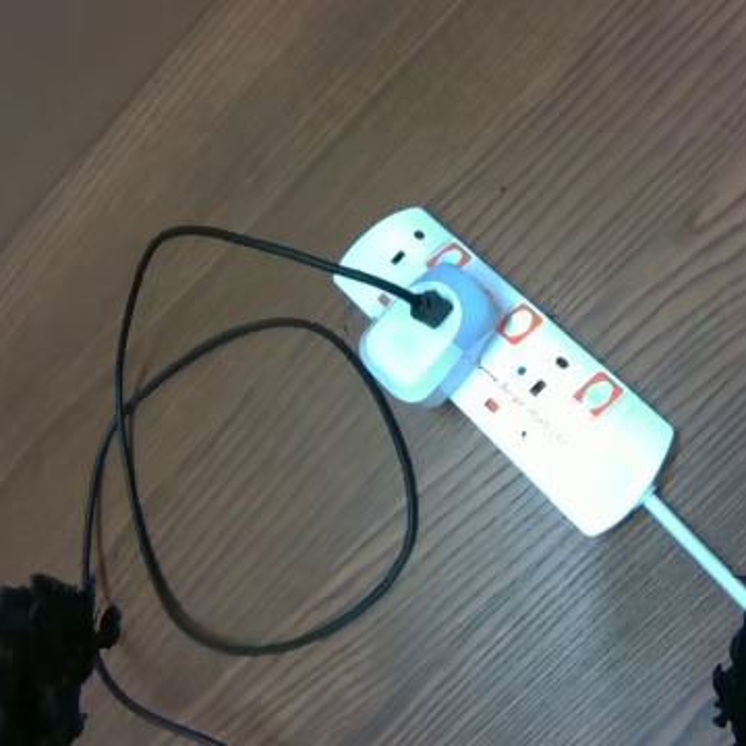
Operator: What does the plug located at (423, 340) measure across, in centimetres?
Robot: I'd put it at 6.8 centimetres.
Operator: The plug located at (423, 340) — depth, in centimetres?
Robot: Close to 32.6 centimetres.
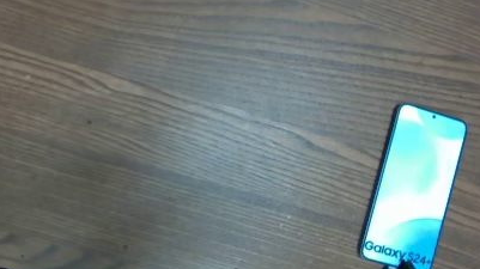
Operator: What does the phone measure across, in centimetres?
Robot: I'd put it at 7.7 centimetres.
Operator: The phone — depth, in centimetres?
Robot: Close to 38.0 centimetres.
